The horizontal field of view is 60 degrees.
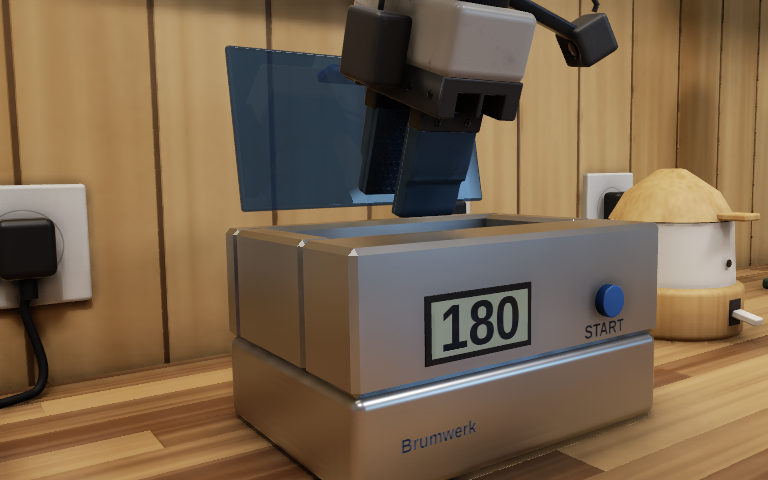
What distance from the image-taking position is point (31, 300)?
464 millimetres

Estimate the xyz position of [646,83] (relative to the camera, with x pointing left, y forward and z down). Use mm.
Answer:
(-325, 828, -194)

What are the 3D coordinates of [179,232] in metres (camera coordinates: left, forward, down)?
(0.160, 0.524, -0.006)

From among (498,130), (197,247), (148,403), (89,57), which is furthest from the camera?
(498,130)

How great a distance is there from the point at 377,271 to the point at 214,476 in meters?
0.137

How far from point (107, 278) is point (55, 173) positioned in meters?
0.084

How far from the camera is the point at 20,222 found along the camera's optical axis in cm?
43.7

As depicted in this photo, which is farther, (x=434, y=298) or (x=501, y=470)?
(x=501, y=470)

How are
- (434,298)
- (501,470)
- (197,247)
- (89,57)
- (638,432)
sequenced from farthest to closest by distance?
(197,247) → (89,57) → (638,432) → (501,470) → (434,298)

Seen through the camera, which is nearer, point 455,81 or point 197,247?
point 455,81

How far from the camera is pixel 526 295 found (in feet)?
1.088

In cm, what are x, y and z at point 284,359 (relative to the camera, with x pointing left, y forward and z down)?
(5.1, 34.0, 6.1)

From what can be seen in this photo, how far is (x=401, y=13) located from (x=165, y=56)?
0.802 feet

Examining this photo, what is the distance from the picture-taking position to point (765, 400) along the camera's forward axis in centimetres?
42.1

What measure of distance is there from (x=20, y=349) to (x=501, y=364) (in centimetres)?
34.2

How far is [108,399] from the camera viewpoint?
1.453 ft

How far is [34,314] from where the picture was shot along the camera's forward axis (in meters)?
0.472

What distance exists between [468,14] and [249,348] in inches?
8.48

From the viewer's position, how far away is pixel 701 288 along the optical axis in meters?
0.563

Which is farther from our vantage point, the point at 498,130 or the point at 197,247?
the point at 498,130

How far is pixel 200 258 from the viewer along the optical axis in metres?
0.535

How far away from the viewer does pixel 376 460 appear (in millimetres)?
290

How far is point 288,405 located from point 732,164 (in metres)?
0.837
